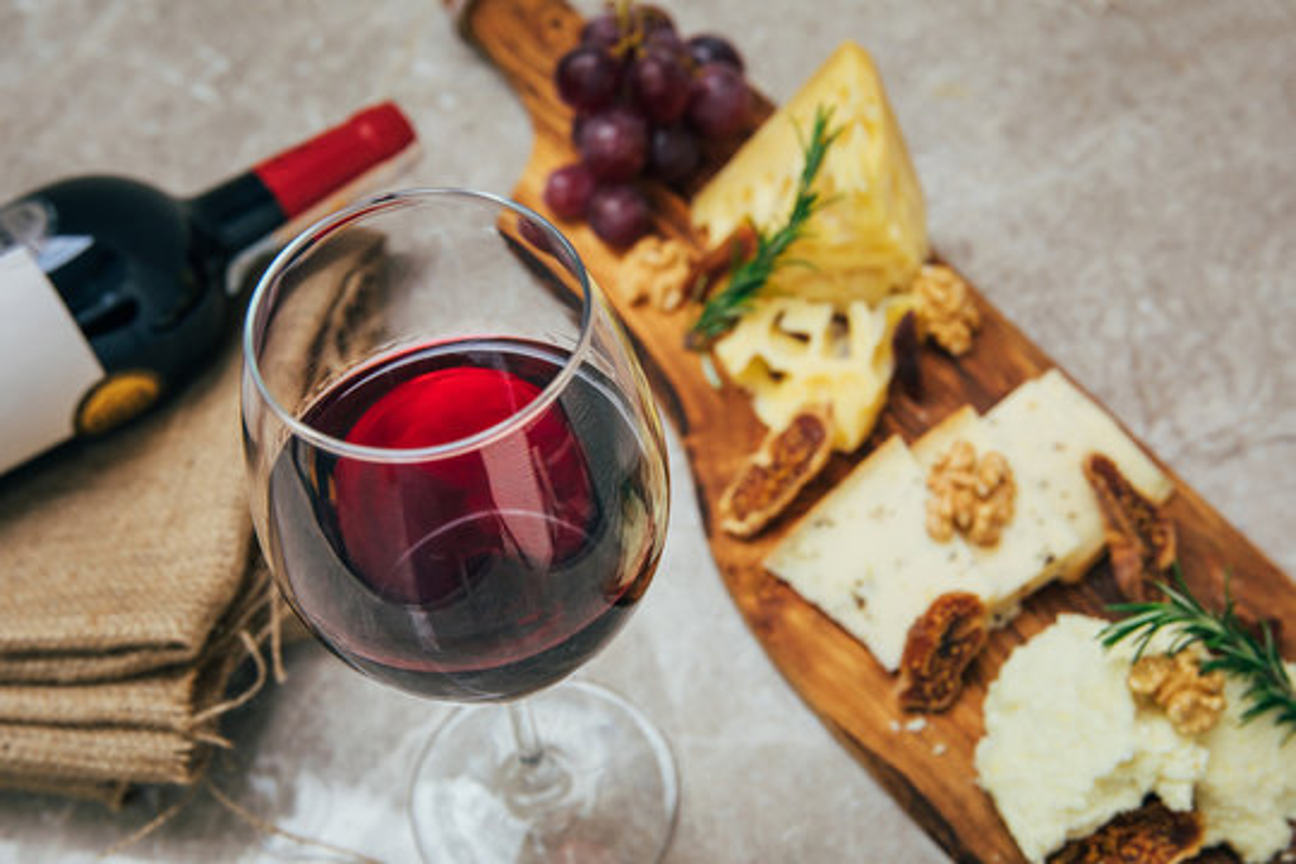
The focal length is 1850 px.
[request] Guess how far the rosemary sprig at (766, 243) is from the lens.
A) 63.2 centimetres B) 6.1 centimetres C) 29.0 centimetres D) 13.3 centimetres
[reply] A
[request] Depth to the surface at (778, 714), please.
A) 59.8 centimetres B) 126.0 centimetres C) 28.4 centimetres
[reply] A
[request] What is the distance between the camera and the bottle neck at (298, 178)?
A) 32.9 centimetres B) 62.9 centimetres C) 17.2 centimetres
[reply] B
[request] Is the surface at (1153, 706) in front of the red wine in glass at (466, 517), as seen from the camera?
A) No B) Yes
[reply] A
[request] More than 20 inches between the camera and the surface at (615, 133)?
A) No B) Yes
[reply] B
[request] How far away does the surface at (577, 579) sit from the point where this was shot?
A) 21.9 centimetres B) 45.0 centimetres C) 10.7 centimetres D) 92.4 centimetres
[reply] B
